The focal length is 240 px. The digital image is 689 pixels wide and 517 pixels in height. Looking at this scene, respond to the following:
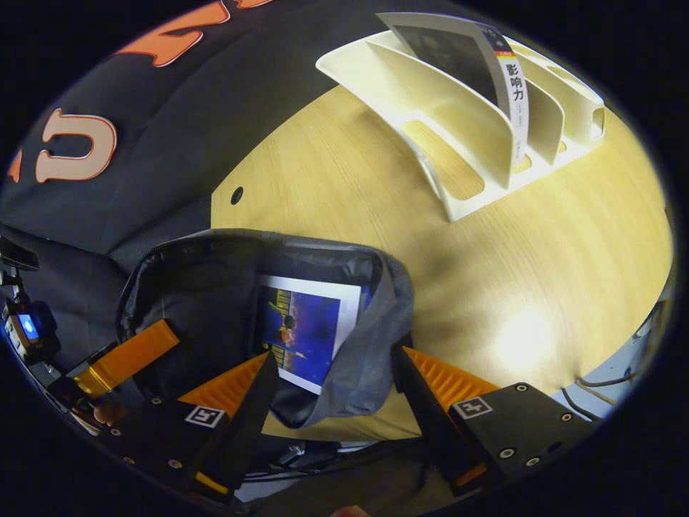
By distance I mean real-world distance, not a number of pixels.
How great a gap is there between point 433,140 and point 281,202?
300mm

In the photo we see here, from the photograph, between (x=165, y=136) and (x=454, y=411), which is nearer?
(x=454, y=411)

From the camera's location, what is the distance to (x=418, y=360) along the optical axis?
0.12 meters

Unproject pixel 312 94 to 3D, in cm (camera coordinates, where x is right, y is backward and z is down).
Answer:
(-6.8, -43.2, -46.8)

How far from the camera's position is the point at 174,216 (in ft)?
1.72

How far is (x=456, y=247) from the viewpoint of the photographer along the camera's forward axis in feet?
0.82

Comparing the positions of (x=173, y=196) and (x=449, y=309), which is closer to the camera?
(x=449, y=309)

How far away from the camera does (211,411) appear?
0.210 ft

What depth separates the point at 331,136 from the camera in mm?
393

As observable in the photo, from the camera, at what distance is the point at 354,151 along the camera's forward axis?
1.166 ft

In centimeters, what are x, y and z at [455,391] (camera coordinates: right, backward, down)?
(5.6, -8.6, 7.3)

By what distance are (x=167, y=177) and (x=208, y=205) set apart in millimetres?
174

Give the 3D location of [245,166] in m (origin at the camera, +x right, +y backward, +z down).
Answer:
(-0.265, -0.539, -0.288)

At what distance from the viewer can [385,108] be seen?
0.27 metres

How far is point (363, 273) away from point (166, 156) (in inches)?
21.85

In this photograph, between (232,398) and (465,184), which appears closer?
(232,398)

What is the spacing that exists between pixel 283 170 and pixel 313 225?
0.19 m

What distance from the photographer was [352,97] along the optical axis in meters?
0.39

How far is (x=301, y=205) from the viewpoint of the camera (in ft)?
1.28

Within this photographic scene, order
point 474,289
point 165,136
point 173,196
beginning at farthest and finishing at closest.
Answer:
point 173,196, point 165,136, point 474,289

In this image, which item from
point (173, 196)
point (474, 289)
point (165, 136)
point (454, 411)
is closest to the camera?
point (454, 411)

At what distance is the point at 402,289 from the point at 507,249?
0.14 meters

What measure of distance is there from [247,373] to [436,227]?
0.849ft
